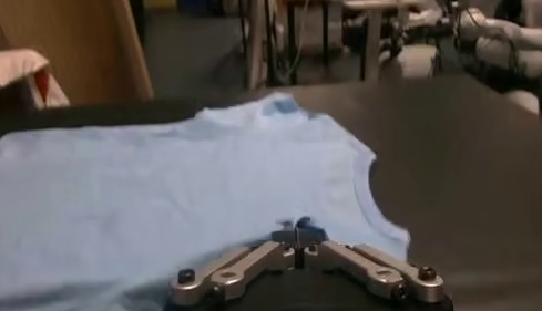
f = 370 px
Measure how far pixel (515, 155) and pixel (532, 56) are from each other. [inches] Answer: 57.3 in
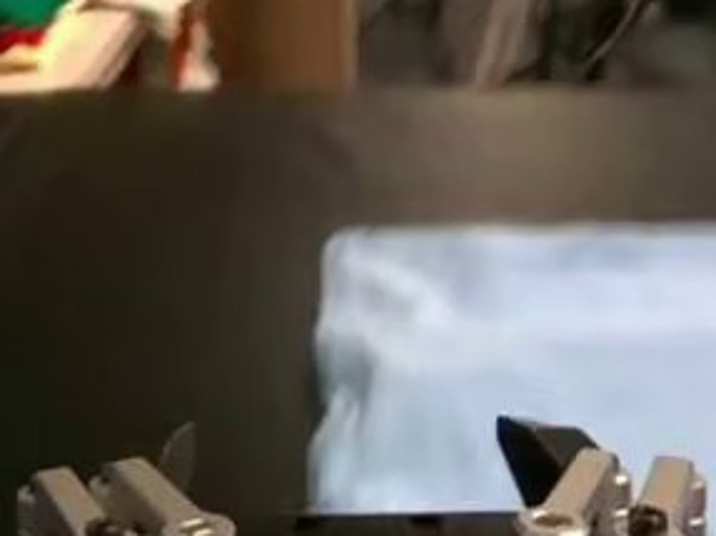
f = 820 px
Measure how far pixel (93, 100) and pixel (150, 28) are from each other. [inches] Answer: 13.3 in
